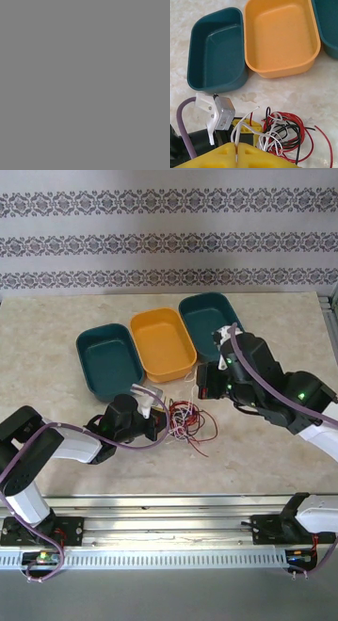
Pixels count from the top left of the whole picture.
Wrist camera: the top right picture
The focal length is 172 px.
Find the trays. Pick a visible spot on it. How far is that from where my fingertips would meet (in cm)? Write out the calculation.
Where the fingertips would meet: pixel (235, 152), depth ≈ 9.3 cm
Trays: pixel (282, 29), depth ≈ 46.7 cm
Ahead = object depth - fingertip depth = 46.7 - 9.3 = 37.4 cm
Right of the fingertips ≈ 13.1 cm
Down from the fingertips ≈ -19.3 cm
Straight-line distance = √(ahead² + right² + down²) = √(37.4² + 13.1² + (-19.3)²) = 44.1 cm
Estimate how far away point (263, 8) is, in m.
0.496
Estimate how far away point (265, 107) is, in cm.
41.2
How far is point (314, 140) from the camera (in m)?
0.347
